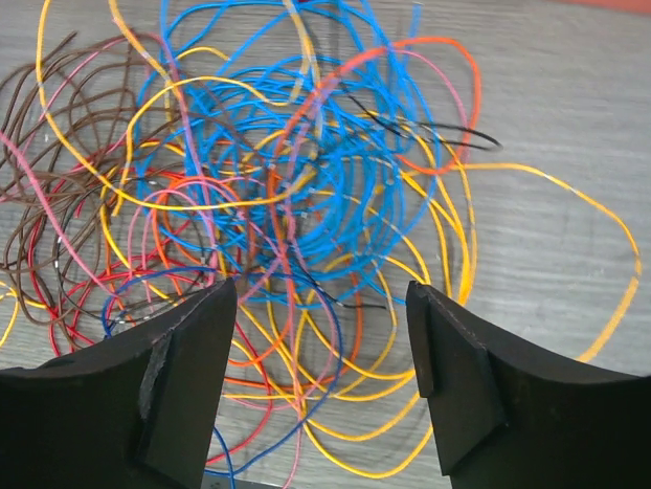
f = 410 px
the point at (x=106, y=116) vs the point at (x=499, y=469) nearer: point at (x=499, y=469)
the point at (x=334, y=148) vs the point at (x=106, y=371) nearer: point at (x=106, y=371)
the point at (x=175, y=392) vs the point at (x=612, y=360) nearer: point at (x=175, y=392)
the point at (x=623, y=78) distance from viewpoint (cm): 21.7
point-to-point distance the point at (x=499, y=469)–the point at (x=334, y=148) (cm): 16.2
